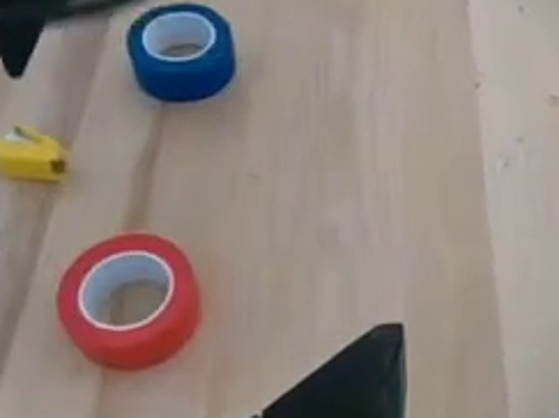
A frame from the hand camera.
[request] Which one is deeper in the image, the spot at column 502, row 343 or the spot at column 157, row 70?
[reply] the spot at column 157, row 70
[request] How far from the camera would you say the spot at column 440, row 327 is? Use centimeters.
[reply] about 36.8 cm
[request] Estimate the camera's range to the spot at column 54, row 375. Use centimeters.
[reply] about 37.4 cm
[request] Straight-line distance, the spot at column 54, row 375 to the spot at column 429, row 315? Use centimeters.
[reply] about 17.8 cm
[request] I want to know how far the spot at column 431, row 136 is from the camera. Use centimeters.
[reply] about 44.1 cm
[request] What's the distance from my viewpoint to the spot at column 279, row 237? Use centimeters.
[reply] about 40.8 cm
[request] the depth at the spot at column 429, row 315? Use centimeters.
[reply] about 37.3 cm
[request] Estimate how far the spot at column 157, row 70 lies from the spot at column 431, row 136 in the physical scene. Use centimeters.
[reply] about 16.2 cm
